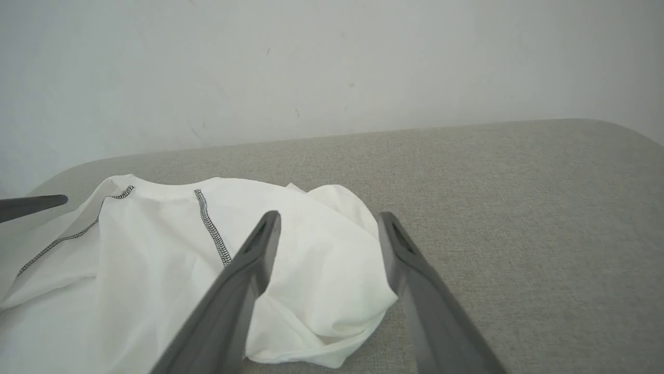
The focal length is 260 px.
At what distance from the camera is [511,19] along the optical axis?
0.429 meters

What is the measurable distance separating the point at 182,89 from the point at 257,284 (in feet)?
2.029

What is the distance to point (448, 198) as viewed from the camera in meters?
0.270

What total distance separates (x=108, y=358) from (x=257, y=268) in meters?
0.198

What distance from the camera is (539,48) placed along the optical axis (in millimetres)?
453

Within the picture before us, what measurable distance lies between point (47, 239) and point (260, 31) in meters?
0.451

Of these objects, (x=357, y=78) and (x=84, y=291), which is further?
(x=357, y=78)

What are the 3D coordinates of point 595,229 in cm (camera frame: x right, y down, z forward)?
(23.6, 3.8, 21.8)

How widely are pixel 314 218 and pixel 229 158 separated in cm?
25.4

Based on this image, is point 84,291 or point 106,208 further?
point 106,208

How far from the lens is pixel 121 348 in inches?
7.38

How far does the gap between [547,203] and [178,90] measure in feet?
2.223

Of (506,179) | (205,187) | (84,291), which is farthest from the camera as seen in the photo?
(205,187)

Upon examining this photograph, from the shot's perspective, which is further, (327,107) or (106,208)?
(327,107)

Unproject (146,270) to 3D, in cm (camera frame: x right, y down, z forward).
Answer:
(-16.5, 7.6, 22.7)

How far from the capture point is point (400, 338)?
171 mm

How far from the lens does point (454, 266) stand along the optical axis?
0.208 metres

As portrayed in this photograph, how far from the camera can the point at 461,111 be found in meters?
0.546

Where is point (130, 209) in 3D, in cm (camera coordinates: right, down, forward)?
(-22.7, 2.5, 28.6)

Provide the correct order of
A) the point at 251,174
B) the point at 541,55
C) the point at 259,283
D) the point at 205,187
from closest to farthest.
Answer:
1. the point at 259,283
2. the point at 205,187
3. the point at 251,174
4. the point at 541,55

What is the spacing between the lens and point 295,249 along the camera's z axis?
0.207m

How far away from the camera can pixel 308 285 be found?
189mm

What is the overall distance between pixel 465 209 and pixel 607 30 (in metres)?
0.497
